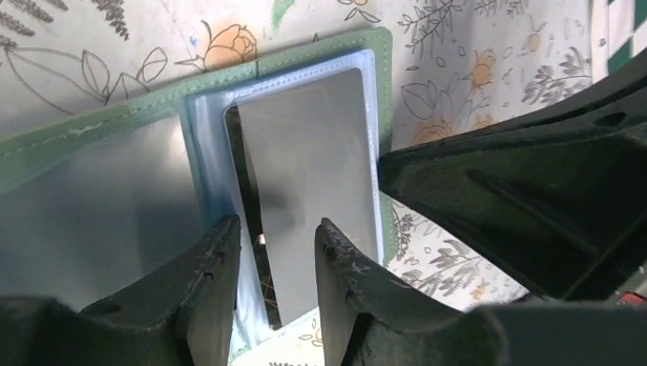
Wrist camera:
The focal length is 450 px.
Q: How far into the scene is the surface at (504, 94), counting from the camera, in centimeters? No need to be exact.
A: It's roughly 24 centimeters from the lens.
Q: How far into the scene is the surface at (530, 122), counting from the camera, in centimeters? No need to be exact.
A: It's roughly 17 centimeters from the lens.
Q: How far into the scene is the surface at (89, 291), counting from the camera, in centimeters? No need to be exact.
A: It's roughly 13 centimeters from the lens.
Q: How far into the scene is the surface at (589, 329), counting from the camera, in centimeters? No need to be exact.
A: It's roughly 4 centimeters from the lens.
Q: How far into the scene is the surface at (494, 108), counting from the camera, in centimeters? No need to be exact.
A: It's roughly 24 centimeters from the lens.
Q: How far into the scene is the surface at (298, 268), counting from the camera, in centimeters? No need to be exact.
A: It's roughly 17 centimeters from the lens.
